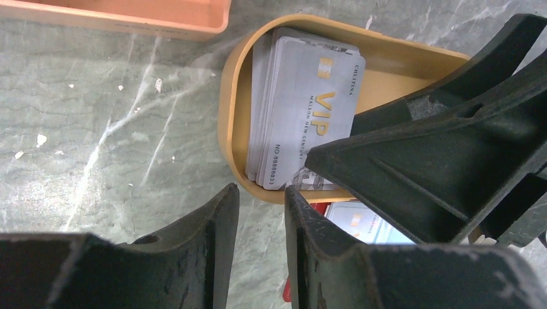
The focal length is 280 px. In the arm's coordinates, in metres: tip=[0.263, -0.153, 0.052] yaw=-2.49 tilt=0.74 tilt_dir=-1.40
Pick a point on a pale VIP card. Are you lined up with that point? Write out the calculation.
Pale VIP card: pixel (316, 94)
Where the gripper would land if lowered straight down: (250, 178)
Offset right in the picture ≈ 0.039 m
Offset up in the picture ≈ 0.049 m
Picture right, in the arm's axes = (cos(yaw), sin(yaw)) = (cos(-2.49), sin(-2.49)) = (-0.795, -0.606)
Picture up, in the arm's axes = (-sin(yaw), cos(yaw)) = (0.606, -0.795)
Move = offset right × picture right + offset up × picture up = 0.039 × (-0.795, -0.606) + 0.049 × (0.606, -0.795) = (-0.001, -0.063) m
Target = tip + move = (0.263, -0.153) + (-0.001, -0.063) = (0.262, -0.216) m
Length of the move = √((-0.001)² + (-0.063)²) = 0.063 m
Lined up (within 0.02 m)? 0.063 ≥ 0.02, so no
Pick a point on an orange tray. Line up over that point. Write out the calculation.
Orange tray: pixel (202, 17)
Where the gripper would land if lowered straight down: (250, 178)
Offset right in the picture ≈ -0.019 m
Offset up in the picture ≈ 0.092 m
Picture right, in the arm's axes = (cos(yaw), sin(yaw)) = (cos(-2.49), sin(-2.49)) = (-0.795, -0.606)
Picture up, in the arm's axes = (-sin(yaw), cos(yaw)) = (0.606, -0.795)
Move = offset right × picture right + offset up × picture up = -0.019 × (-0.795, -0.606) + 0.092 × (0.606, -0.795) = (0.071, -0.062) m
Target = tip + move = (0.263, -0.153) + (0.071, -0.062) = (0.334, -0.215) m
Length of the move = √(0.071² + (-0.062)²) = 0.094 m
Already lined up (within 0.02 m)? 0.094 ≥ 0.02, so no
